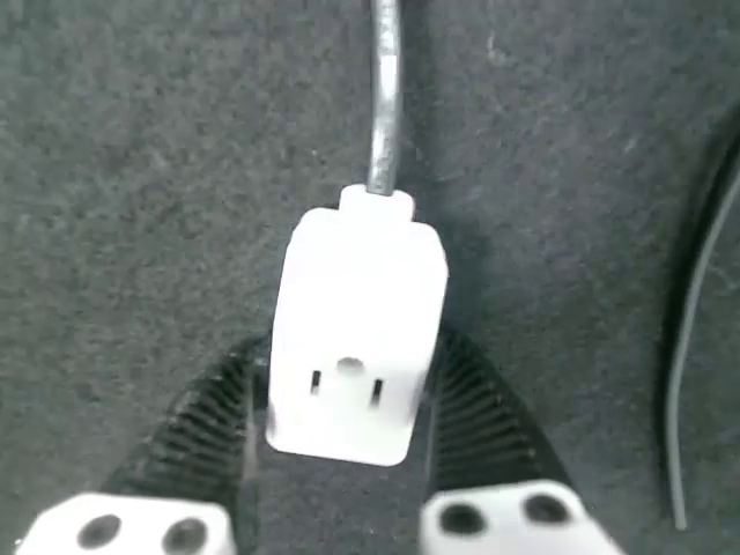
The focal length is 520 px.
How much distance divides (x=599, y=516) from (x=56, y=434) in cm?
14.8

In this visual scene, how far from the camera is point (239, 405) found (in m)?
0.098

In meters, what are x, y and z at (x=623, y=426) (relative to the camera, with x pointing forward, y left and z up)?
(0.133, -0.065, -0.039)

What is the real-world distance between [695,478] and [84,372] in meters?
0.160

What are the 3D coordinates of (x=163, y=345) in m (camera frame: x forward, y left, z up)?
(0.124, 0.047, -0.018)

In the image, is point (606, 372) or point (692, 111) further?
point (606, 372)

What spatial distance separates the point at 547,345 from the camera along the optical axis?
0.122 metres

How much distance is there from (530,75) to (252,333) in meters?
0.080

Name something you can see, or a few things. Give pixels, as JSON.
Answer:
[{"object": "white outlet socket", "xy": [359, 288]}]

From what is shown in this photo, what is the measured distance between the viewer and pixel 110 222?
111 mm

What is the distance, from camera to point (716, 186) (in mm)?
105

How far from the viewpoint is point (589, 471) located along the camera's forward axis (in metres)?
0.140

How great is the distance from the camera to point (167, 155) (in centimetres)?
10.4

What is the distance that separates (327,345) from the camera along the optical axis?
10.0 cm

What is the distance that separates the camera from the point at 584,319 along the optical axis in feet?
0.391

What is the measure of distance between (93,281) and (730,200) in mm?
135

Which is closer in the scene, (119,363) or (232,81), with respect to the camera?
(232,81)

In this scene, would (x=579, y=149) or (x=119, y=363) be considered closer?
(x=579, y=149)
